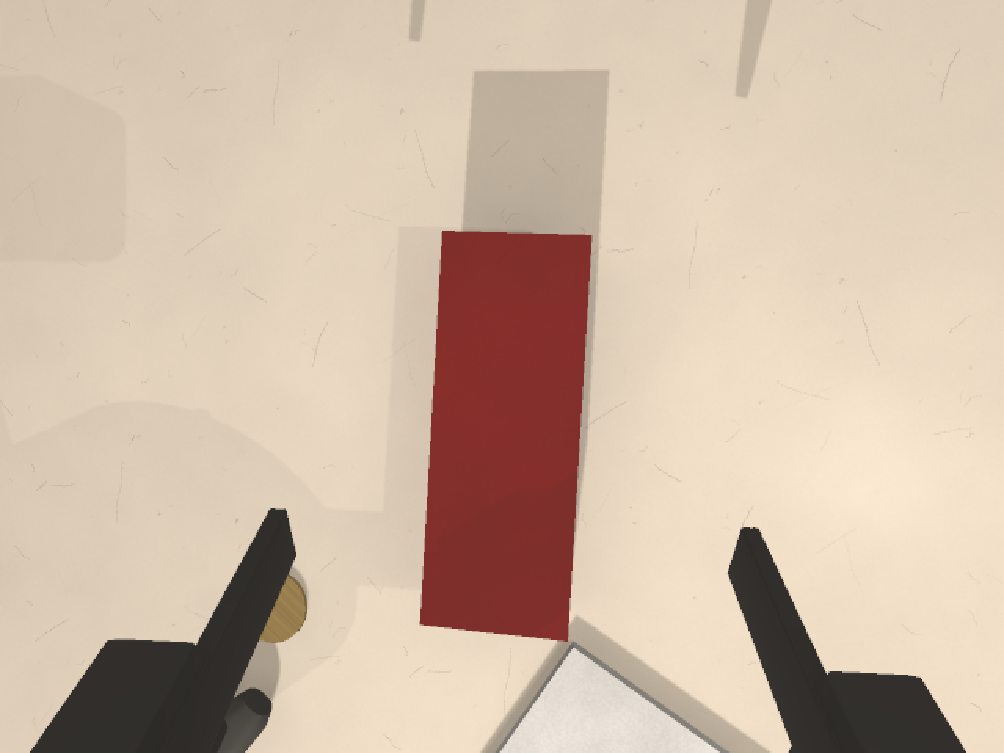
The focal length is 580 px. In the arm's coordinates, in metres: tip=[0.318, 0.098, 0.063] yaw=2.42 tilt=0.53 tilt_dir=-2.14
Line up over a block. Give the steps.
Block: at (505, 432)
Spot straight below the gripper: (525, 498)
Gap right in the picture ≈ -0.006 m
Gap up in the picture ≈ 0.019 m
Picture right, in the arm's axes = (cos(yaw), sin(yaw)) = (cos(2.42), sin(2.42)) = (-0.751, 0.661)
Picture up, in the arm's axes = (-sin(yaw), cos(yaw)) = (-0.661, -0.751)
Move = gap right × picture right + gap up × picture up = -0.006 × (-0.751, 0.661) + 0.019 × (-0.661, -0.751) = (-0.008, -0.018) m
New position = tip + move = (0.318, 0.098) + (-0.008, -0.018) = (0.310, 0.080) m
Length of the move = √((-0.008)² + (-0.018)²) = 0.01970 m
Lined up to begin with (within 0.02 m)? 0.01970 < 0.02, so yes
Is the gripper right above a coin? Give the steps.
Coin: at (286, 612)
Spot straight below the gripper: (525, 498)
Gap right in the picture ≈ -0.084 m
Gap up in the picture ≈ -0.050 m
Picture right, in the arm's axes = (cos(yaw), sin(yaw)) = (cos(2.42), sin(2.42)) = (-0.751, 0.661)
Picture up, in the arm's axes = (-sin(yaw), cos(yaw)) = (-0.661, -0.751)
Move = gap right × picture right + gap up × picture up = -0.084 × (-0.751, 0.661) + (-0.050) × (-0.661, -0.751) = (0.096, -0.018) m
New position = tip + move = (0.318, 0.098) + (0.096, -0.018) = (0.414, 0.080) m
Length of the move = √(0.096² + (-0.018)²) = 0.098 m
Lined up (within 0.02 m)? 0.098 ≥ 0.02, so no
